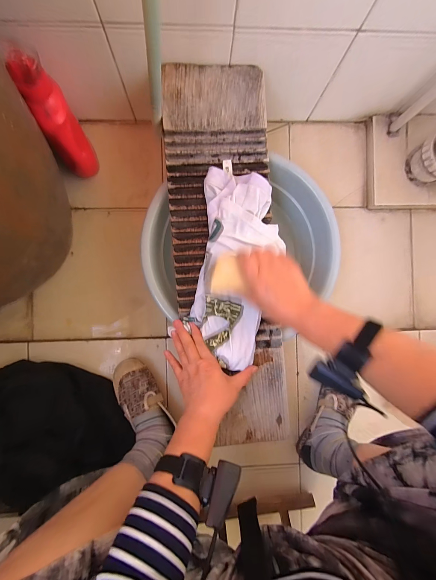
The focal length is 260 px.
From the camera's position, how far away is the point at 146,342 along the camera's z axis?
1.971 ft

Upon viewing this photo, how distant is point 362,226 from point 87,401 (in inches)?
29.81

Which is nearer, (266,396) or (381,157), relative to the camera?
(266,396)

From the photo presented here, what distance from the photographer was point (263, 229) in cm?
45.9

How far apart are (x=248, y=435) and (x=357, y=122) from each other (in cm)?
75.9

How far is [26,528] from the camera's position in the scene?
13.27 inches

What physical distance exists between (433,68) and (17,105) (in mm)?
704

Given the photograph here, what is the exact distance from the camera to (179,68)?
1.566 feet

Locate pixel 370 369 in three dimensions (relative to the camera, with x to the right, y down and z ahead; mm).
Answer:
(174, 92, 297)

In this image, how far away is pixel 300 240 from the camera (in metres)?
0.59

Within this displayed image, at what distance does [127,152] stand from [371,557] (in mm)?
837

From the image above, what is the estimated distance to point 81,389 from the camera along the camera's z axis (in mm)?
540

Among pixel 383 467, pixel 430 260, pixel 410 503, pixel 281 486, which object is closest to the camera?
pixel 410 503

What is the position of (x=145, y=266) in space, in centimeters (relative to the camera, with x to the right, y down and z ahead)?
(-13.5, -4.1, 48.3)

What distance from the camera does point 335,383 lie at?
1.121ft

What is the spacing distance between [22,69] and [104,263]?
1.127 feet

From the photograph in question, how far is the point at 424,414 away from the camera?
0.27 metres

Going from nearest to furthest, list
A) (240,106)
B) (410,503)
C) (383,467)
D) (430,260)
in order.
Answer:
(410,503) < (383,467) < (240,106) < (430,260)

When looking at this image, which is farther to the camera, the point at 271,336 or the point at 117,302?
the point at 117,302

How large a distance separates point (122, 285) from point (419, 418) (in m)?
0.58

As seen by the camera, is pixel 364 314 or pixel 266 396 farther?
pixel 364 314

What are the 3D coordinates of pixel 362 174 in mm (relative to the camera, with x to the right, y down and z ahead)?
(356, -283, 665)

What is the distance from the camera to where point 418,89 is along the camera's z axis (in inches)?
21.97
